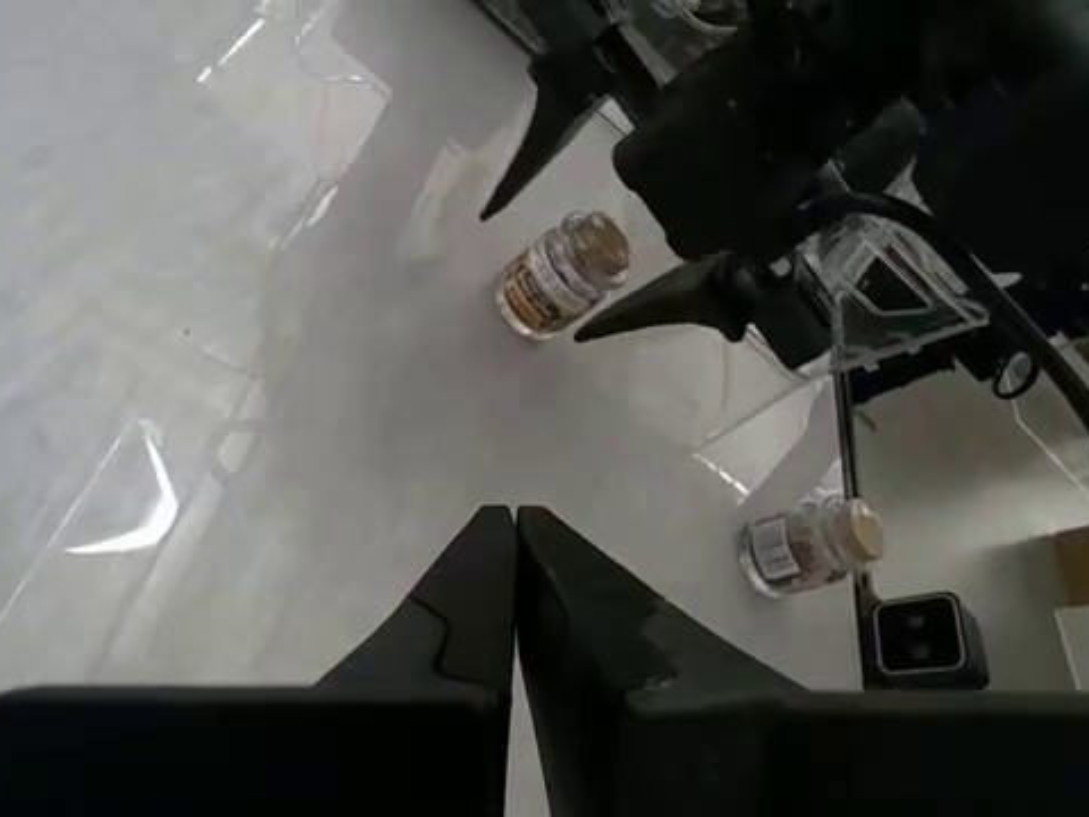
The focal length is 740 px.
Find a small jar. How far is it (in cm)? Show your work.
Position in the image: (817, 543)
Edge pixels: (745, 567), (878, 522)
Span in the image = sqrt((878 - 745)^2 + (567 - 522)^2) = 140 px
Real span ≈ 6.6 cm
Depth = focal length * real span / span in the image = 740 * 6.6 / 140 = 34.9 cm
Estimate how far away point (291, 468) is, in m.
0.25
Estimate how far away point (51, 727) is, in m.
0.03
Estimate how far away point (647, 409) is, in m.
0.39
